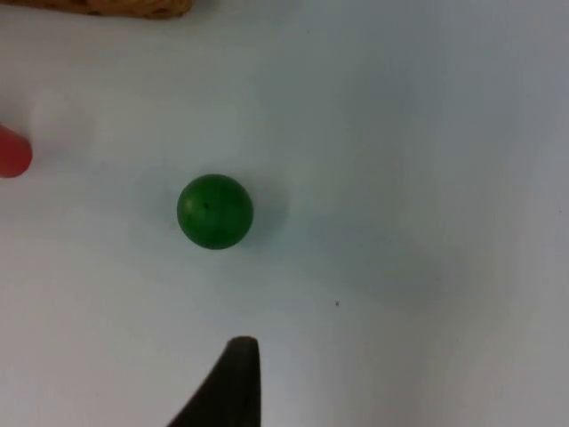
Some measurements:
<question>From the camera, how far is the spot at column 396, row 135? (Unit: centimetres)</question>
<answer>35.0 cm</answer>
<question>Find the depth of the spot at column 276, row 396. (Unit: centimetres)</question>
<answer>32.7 cm</answer>
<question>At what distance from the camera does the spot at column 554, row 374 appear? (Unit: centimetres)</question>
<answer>32.6 cm</answer>
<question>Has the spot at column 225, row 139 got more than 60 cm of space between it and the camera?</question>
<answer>No</answer>
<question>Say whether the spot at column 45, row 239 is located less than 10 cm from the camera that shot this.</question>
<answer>No</answer>
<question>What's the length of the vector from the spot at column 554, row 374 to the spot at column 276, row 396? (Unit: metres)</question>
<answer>0.166 m</answer>
